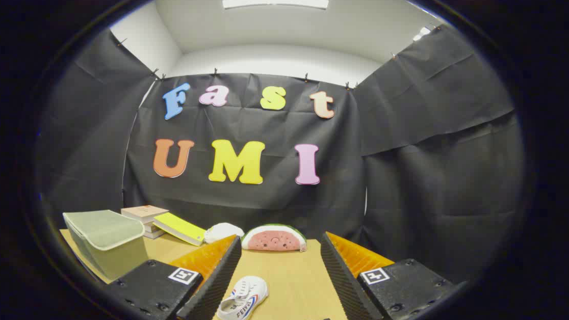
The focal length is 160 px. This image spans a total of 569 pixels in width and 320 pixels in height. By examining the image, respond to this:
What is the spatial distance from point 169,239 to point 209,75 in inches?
59.72

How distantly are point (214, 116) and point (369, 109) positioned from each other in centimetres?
113.7

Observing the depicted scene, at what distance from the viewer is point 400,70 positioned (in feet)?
2.151

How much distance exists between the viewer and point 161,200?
85.7cm

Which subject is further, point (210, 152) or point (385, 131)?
point (210, 152)

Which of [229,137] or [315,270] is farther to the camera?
[229,137]

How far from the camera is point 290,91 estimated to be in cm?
124.4

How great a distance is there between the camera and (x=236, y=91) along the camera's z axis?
1.201m

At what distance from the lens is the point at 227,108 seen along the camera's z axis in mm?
1140

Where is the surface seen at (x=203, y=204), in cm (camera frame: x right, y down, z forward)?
(-51.7, 31.9, 91.6)

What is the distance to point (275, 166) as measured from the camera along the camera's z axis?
1.062m

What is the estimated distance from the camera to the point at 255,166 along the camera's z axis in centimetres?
104.8

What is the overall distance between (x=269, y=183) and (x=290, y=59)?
1.480 meters

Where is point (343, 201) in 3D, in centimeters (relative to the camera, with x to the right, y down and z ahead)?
(39.9, 31.1, 101.8)

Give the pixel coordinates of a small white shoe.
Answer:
(242, 299)

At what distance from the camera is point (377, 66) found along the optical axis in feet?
4.977

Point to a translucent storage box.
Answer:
[105, 240]

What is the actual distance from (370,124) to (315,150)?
45.5 cm

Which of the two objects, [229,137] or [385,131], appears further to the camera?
[229,137]
